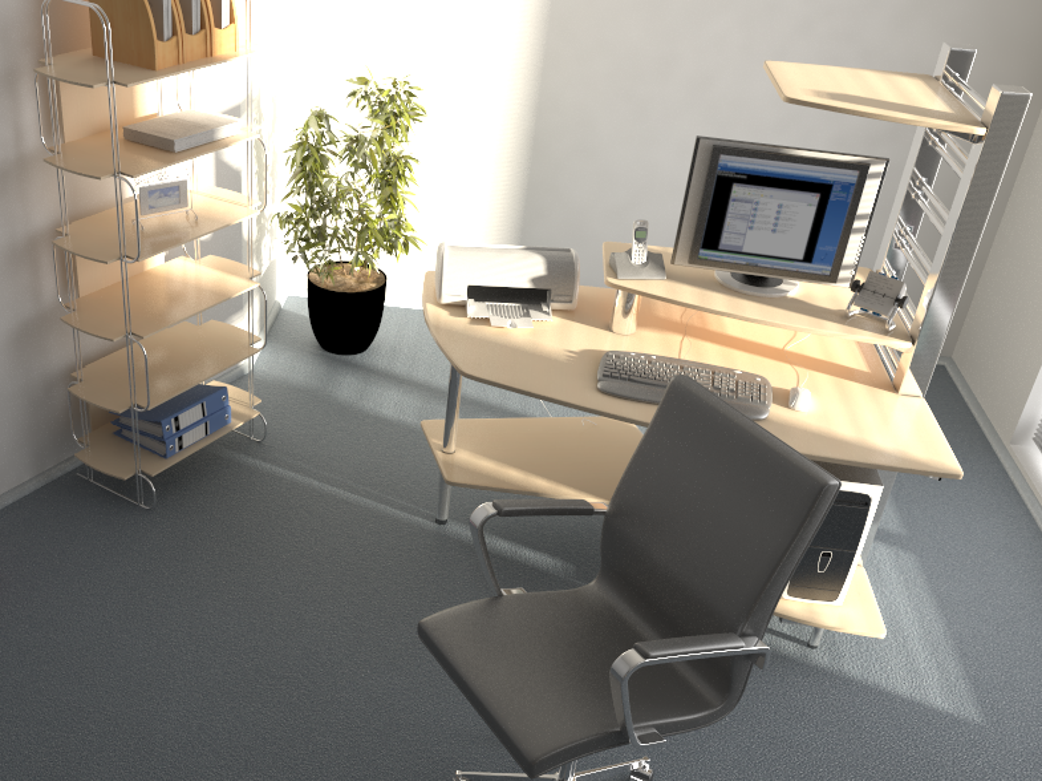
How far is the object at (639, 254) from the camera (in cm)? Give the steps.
Endpoints: (638, 219), (638, 279)
True size ≈ 17.9 cm
Size in the image = 279 - 219 = 60 px
Focal length ≈ 1180 px
Distance from the camera = focal length * true size / size in the image = 1180 * 17.9 / 60 = 352.0 cm
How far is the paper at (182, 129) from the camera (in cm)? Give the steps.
Endpoints: (133, 142), (236, 117)
True size ≈ 32.4 cm
Size in the image = sqrt((236 - 133)^2 + (142 - 117)^2) = 106 px
Distance from the camera = focal length * true size / size in the image = 1180 * 32.4 / 106 = 360.7 cm
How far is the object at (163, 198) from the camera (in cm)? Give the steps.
Endpoints: (138, 216), (197, 216)
True size ≈ 18.3 cm
Size in the image = 197 - 138 = 59 px
Distance from the camera = focal length * true size / size in the image = 1180 * 18.3 / 59 = 366.0 cm
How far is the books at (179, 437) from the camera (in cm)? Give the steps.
Endpoints: (115, 433), (230, 413)
True size ≈ 40.6 cm
Size in the image = sqrt((230 - 115)^2 + (433 - 413)^2) = 117 px
Distance from the camera = focal length * true size / size in the image = 1180 * 40.6 / 117 = 409.5 cm
